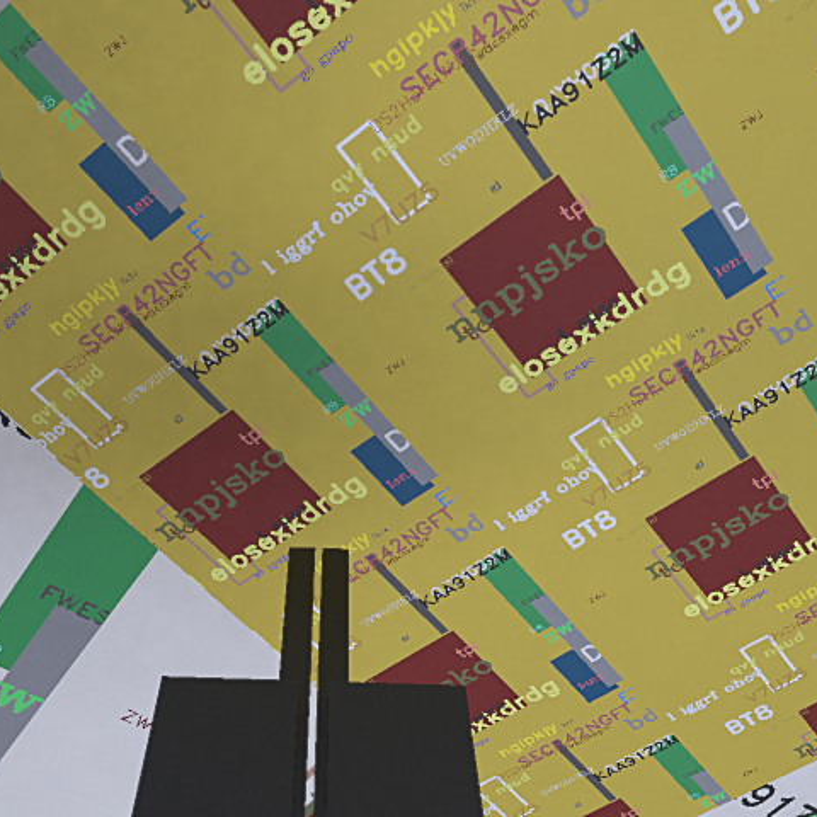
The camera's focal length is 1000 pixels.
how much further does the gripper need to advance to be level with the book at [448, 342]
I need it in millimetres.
65 mm

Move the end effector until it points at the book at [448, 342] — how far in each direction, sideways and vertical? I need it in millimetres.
22 mm right, 4 mm up

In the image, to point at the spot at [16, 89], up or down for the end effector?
up

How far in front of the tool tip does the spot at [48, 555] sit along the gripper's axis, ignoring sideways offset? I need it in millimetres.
74 mm

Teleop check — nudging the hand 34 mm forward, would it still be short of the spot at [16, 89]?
yes

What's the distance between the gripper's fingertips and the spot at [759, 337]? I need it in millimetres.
102 mm

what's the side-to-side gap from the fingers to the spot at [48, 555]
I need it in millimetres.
59 mm left

